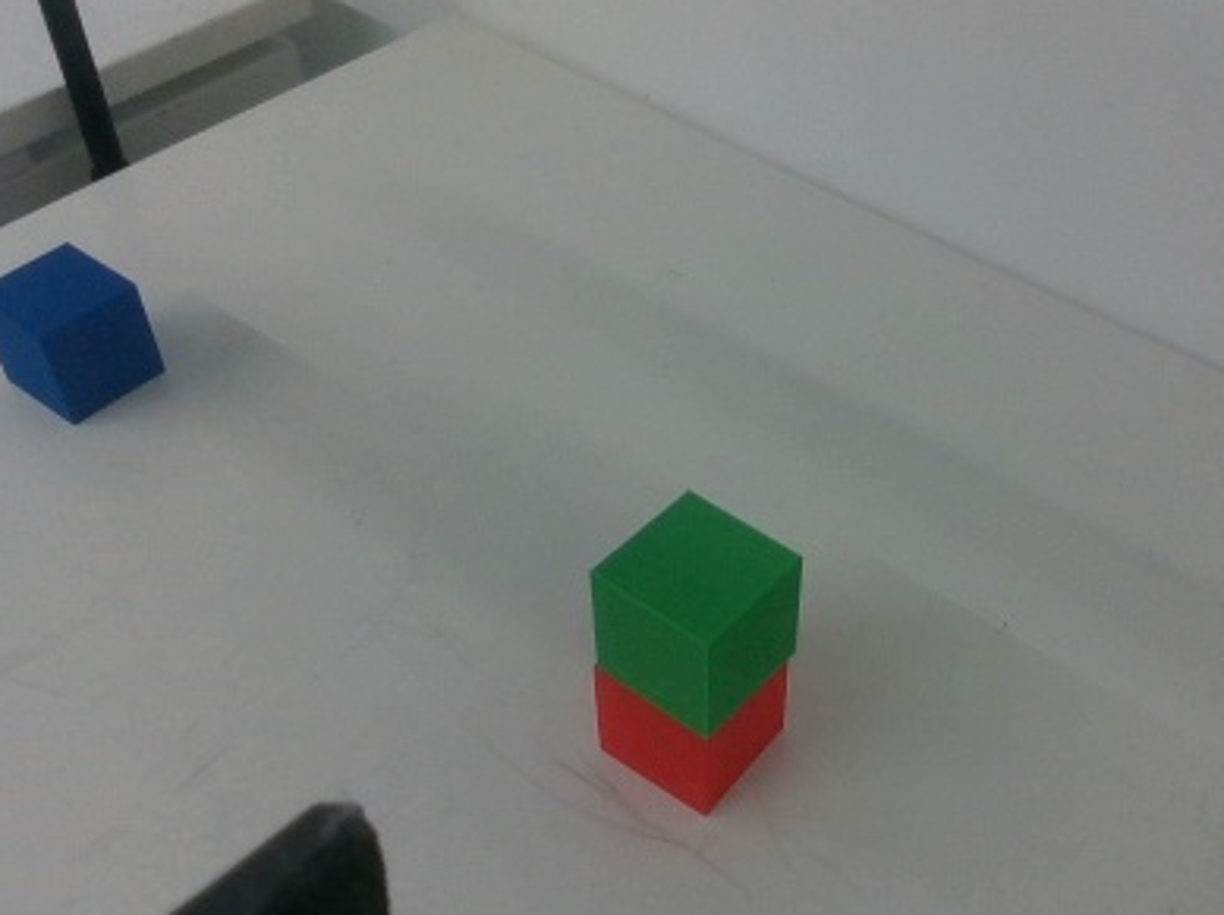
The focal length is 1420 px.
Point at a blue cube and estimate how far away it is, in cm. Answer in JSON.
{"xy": [64, 306], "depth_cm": 60.9}
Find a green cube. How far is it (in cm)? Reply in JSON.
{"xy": [700, 583], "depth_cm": 45.2}
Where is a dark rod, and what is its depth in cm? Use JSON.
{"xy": [92, 133], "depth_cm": 81.6}
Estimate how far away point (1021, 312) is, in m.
0.72
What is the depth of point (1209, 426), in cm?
66.7
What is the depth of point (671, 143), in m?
0.81
